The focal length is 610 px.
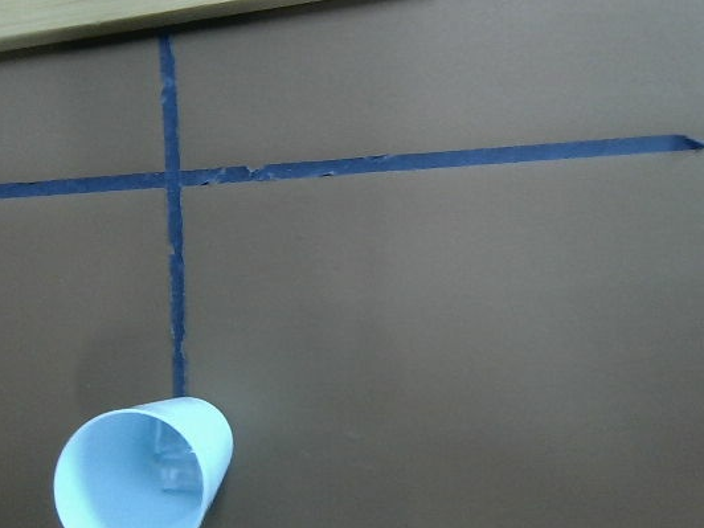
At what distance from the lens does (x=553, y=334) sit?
1.192ft

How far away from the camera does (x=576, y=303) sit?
362 millimetres

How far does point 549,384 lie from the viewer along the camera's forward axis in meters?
0.363

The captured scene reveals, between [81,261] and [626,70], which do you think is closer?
[626,70]

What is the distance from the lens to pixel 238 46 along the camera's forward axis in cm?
38.2

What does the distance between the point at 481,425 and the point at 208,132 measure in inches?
9.65

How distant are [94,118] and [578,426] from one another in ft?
1.161

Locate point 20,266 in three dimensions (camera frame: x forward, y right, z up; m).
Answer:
(0.394, -0.212, -0.002)

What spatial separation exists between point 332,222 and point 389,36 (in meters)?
0.120

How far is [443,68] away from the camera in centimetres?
37.1

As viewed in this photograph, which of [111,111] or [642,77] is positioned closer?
[642,77]

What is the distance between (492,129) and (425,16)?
81mm

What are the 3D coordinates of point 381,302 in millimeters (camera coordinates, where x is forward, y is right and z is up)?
(373, 18, -23)

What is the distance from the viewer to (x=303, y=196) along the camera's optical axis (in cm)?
37.7

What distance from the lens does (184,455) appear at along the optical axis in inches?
14.85

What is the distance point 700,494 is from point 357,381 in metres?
0.209

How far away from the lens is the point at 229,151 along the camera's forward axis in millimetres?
382

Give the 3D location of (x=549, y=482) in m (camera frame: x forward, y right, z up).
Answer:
(0.362, 0.117, -0.129)

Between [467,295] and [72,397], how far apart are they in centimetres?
25.6

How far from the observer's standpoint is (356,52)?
0.375 metres
